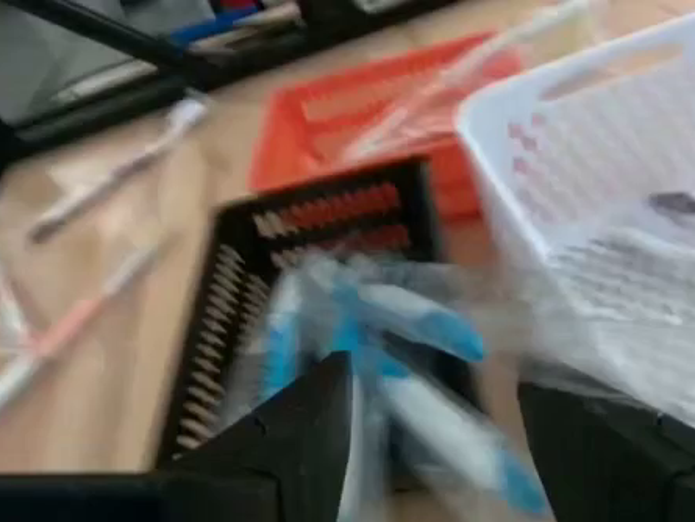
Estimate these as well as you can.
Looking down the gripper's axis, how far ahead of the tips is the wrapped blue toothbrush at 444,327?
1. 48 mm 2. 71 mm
1

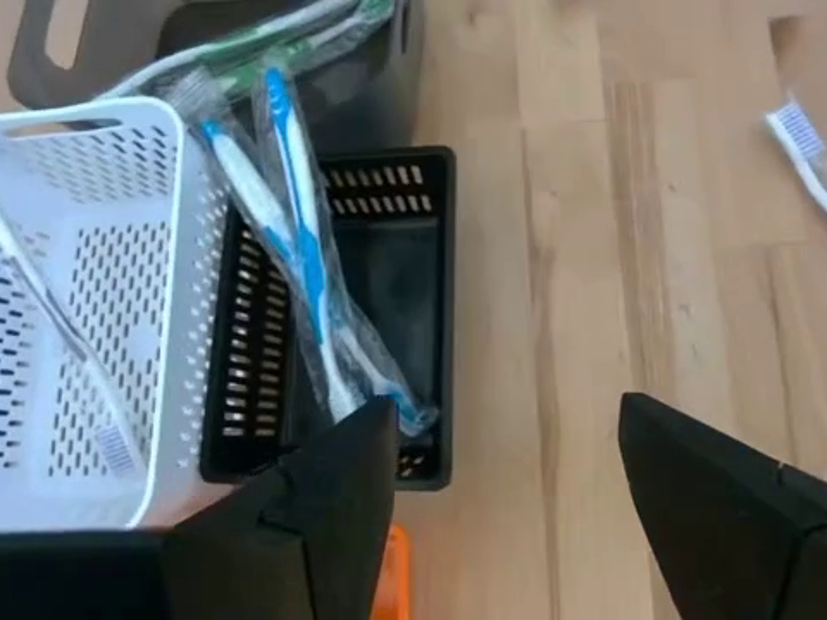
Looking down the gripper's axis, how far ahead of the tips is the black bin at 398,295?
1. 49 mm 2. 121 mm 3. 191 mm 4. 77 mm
3

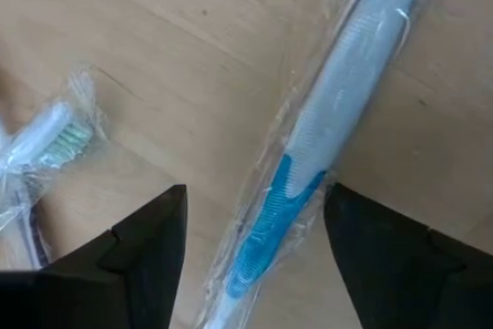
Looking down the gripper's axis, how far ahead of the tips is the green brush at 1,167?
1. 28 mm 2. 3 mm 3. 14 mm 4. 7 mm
1

